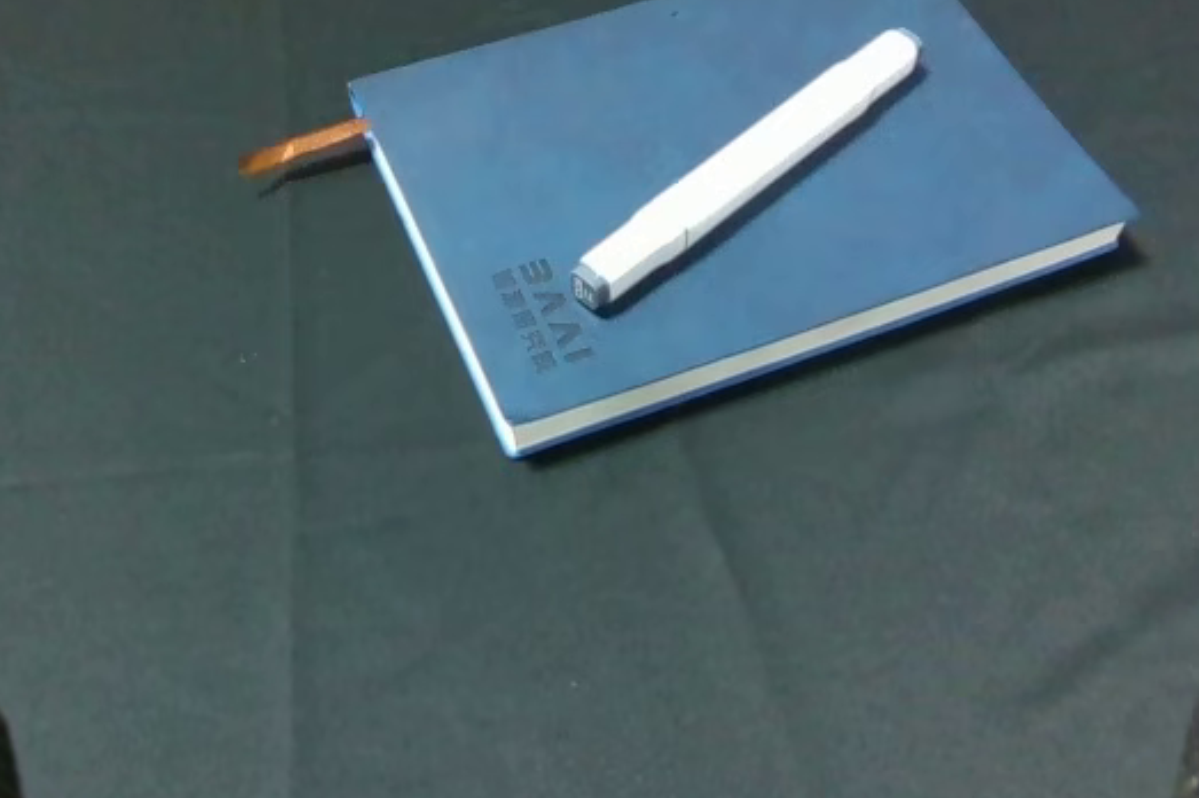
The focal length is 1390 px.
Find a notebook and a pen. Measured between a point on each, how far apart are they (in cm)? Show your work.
Notebook: pixel (555, 145), depth ≈ 44.5 cm
Pen: pixel (750, 170), depth ≈ 42.3 cm
Difference across the image ≈ 6.0 cm
Depth difference = 44.5 - 42.3 = 2.2 cm
Straight-line distance = √(difference across the image² + depth difference²) = √(6.0² + 2.2²) = 6.4 cm
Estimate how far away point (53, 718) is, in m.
0.356
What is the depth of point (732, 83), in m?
0.460
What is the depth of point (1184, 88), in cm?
48.7
